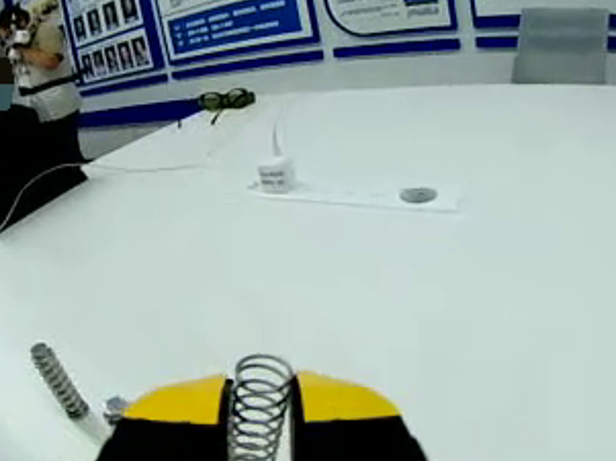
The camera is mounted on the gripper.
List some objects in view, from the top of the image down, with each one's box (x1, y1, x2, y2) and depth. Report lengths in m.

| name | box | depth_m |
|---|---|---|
| gray chair | [512, 8, 608, 84] | 1.283 |
| black sunglasses | [196, 88, 256, 125] | 1.121 |
| white power adapter | [258, 154, 297, 195] | 0.506 |

